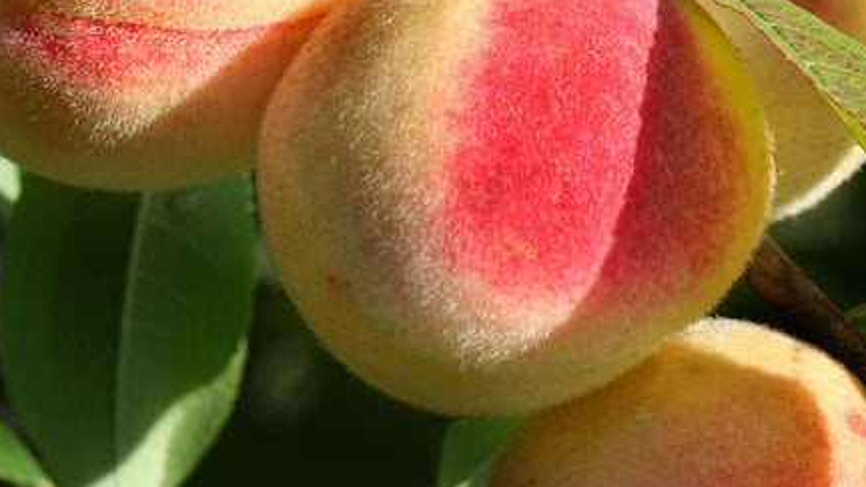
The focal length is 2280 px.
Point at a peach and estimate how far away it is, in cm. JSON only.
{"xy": [510, 173], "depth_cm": 26.0}
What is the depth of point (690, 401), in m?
0.29
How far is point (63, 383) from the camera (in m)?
0.35
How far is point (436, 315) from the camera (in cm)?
26.5
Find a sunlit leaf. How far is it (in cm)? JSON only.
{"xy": [123, 341], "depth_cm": 35.9}
